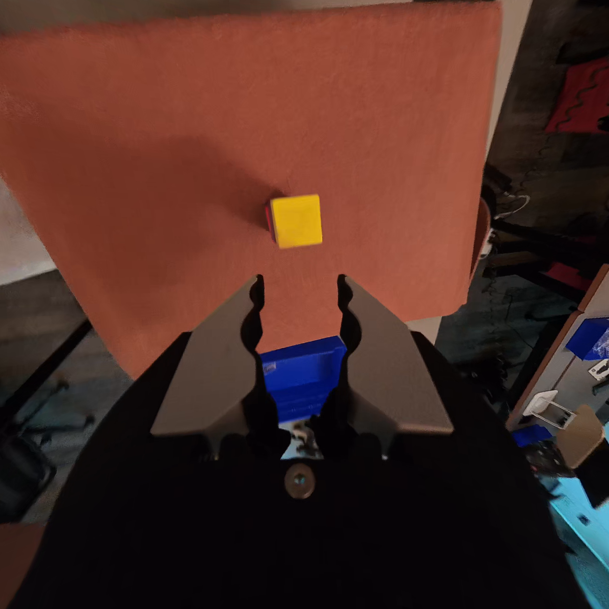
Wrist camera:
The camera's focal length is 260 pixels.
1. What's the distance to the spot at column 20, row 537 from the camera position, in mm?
175 mm
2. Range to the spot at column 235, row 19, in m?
0.170 m
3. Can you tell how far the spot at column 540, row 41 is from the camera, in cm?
125.8 cm
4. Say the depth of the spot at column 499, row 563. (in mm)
40 mm
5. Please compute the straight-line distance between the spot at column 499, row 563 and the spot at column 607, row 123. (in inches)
89.7 in
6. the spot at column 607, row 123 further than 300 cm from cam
no
